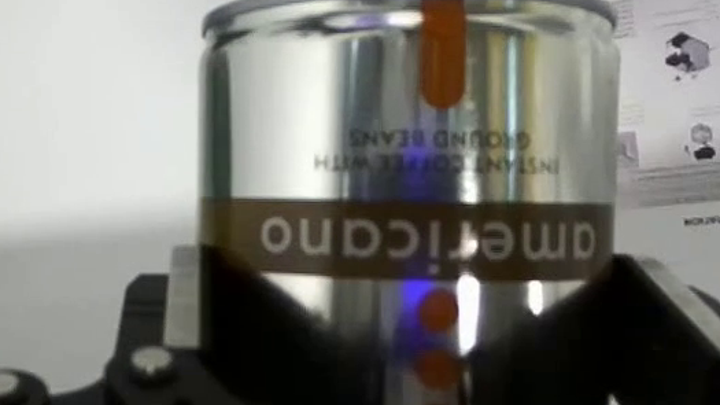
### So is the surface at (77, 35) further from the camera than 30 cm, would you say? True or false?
true

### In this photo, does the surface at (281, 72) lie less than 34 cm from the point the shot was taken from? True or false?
true

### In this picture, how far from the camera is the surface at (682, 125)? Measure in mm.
approx. 567 mm

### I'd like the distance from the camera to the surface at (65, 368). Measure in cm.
approx. 66.2 cm

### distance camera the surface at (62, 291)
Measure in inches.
approx. 26.3 in

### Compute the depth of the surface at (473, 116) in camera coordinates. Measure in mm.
approx. 144 mm

